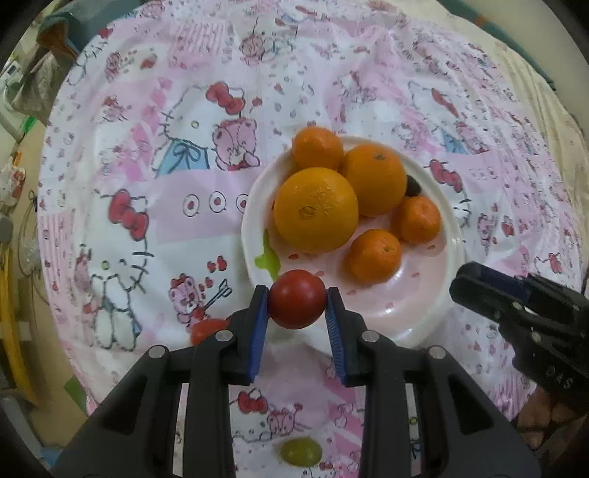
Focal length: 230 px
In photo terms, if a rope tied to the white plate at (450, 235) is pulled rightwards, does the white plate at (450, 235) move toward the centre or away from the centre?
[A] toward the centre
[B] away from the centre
B

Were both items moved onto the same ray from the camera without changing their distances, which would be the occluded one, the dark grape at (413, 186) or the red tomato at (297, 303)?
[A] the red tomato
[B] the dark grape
B

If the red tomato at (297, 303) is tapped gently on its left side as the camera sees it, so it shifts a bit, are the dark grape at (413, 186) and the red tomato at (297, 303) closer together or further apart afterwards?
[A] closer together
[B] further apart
A

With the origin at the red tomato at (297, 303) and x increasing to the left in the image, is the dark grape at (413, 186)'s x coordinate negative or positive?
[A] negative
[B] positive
A

